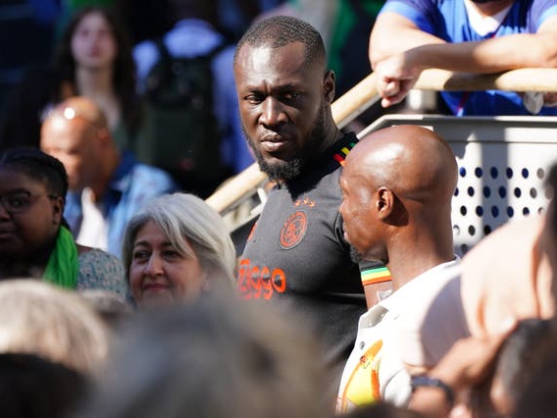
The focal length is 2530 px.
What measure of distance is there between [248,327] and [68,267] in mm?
6001

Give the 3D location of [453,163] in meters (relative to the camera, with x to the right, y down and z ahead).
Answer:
(0.51, -0.13, 7.37)

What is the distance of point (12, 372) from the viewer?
13.9ft

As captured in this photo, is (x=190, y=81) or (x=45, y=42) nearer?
(x=190, y=81)

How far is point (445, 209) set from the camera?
23.7ft

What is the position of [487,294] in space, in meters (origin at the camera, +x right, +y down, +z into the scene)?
(0.46, 0.19, 5.58)

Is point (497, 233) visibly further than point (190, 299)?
Yes

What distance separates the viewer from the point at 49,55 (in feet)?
66.1

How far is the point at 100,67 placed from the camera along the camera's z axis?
48.1ft

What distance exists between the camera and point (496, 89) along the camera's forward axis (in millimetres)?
8437

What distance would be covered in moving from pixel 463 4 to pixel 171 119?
5421 mm

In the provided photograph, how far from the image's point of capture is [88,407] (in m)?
3.61

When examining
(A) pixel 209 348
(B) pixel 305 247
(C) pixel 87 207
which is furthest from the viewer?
(C) pixel 87 207

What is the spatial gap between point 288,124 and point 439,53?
657 mm

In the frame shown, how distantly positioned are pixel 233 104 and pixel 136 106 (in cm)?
56

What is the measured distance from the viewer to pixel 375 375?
671 centimetres

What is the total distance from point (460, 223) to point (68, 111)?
4.95 metres

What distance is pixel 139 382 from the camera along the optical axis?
11.2ft

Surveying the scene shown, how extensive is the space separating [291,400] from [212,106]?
1111 centimetres

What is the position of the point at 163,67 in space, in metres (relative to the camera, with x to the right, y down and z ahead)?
(-0.68, -0.83, 14.82)

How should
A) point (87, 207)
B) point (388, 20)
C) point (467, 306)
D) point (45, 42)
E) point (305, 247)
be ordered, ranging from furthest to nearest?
point (45, 42) → point (87, 207) → point (388, 20) → point (305, 247) → point (467, 306)

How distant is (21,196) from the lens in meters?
9.70

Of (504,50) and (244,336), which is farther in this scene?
(504,50)
